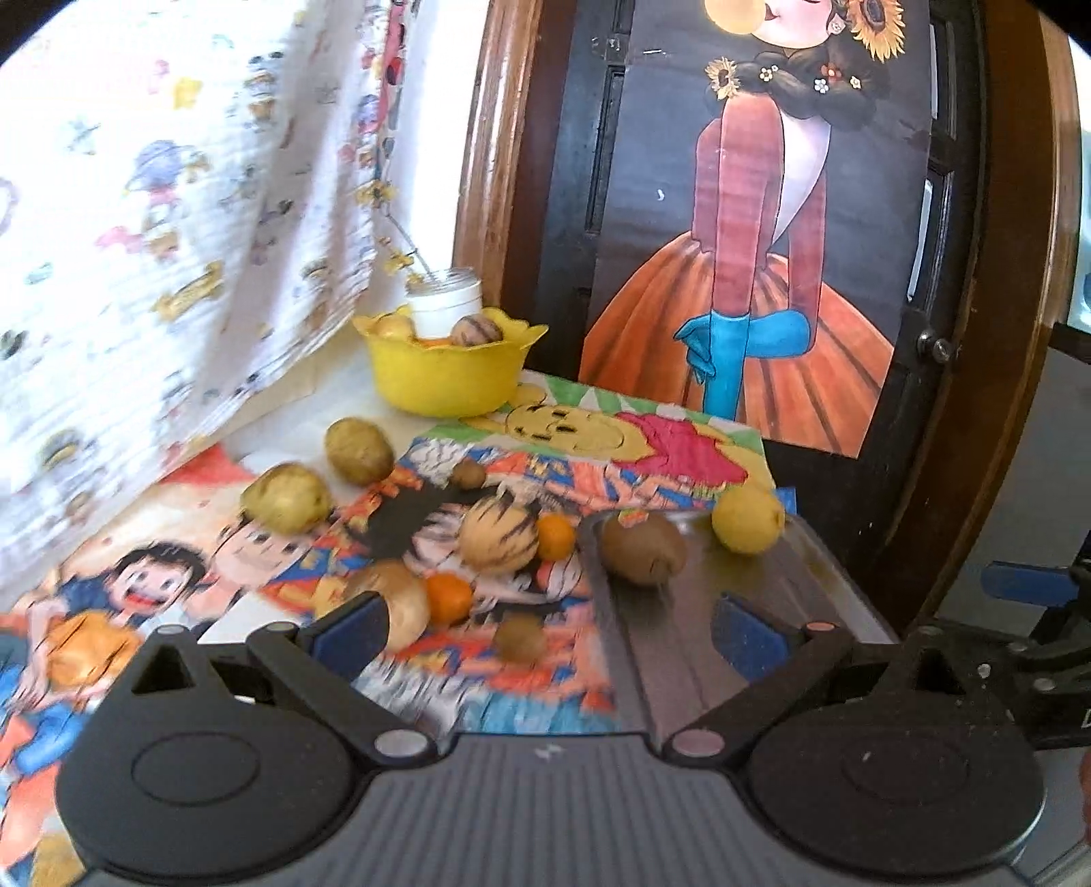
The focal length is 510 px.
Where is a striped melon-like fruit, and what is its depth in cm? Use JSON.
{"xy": [496, 533], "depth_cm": 31.0}
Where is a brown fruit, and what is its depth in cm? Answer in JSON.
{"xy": [643, 548], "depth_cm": 31.9}
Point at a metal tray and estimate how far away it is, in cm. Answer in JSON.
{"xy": [785, 580], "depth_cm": 35.0}
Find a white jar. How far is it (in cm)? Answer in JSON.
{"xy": [445, 308], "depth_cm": 49.1}
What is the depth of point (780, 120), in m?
0.646
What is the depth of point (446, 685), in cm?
24.1
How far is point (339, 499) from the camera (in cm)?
38.3
